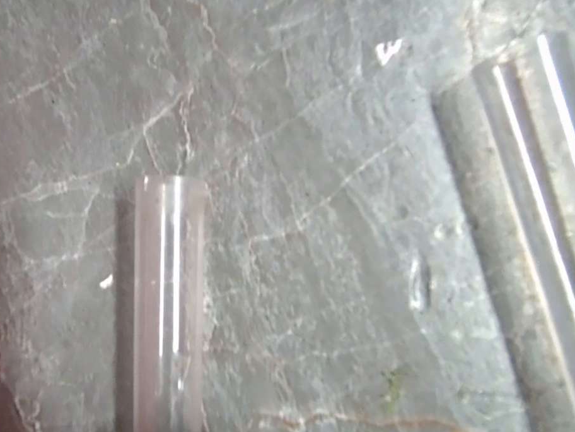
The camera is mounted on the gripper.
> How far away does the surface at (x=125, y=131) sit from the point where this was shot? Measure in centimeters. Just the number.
9.8
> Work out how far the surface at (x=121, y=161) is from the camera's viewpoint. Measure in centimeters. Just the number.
9.8
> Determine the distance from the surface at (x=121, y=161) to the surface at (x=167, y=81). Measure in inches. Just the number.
0.8
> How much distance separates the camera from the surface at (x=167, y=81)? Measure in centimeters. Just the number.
10.0
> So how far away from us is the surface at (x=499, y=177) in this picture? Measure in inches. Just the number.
4.2
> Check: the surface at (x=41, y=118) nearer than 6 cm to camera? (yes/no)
No.
